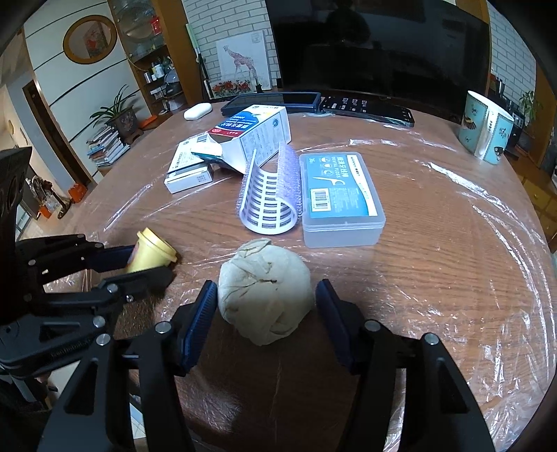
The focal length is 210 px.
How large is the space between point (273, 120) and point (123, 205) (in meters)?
0.205

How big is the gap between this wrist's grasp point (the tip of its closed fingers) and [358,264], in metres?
0.060

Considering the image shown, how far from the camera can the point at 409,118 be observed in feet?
0.737

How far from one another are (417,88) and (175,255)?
129.9 centimetres

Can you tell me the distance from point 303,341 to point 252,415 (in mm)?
54

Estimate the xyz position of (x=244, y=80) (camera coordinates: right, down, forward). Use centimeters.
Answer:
(-15.0, -99.5, 112.0)

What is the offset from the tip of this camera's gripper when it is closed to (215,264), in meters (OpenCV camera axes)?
(-0.039, -0.014, 0.021)

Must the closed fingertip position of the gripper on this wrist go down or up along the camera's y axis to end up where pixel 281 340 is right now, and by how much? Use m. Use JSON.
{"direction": "down", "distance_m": 0.024}

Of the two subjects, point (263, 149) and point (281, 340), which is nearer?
point (281, 340)

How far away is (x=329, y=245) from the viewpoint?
0.456ft

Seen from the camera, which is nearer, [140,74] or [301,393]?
[301,393]

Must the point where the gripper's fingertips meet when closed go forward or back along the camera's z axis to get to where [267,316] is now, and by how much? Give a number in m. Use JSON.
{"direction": "back", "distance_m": 0.033}

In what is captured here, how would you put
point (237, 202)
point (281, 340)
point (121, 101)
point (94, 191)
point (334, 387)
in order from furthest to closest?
1. point (121, 101)
2. point (94, 191)
3. point (237, 202)
4. point (281, 340)
5. point (334, 387)

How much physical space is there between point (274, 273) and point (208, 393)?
8.4cm

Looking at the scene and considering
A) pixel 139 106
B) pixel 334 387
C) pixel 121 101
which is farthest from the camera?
pixel 139 106

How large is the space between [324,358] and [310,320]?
2.4 cm

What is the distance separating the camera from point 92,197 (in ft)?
0.886

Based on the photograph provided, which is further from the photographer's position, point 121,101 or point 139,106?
point 139,106

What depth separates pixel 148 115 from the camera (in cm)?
154.0

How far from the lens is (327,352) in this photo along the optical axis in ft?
0.335

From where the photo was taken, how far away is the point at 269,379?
3.88 inches

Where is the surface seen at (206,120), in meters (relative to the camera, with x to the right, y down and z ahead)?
(-0.108, -0.199, 0.329)

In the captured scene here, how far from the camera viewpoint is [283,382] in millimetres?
96

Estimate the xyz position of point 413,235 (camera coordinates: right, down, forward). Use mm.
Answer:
(107, 1, 133)

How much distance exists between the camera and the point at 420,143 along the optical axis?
196 millimetres

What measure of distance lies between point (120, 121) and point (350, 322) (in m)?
1.764

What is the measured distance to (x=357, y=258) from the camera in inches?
5.22
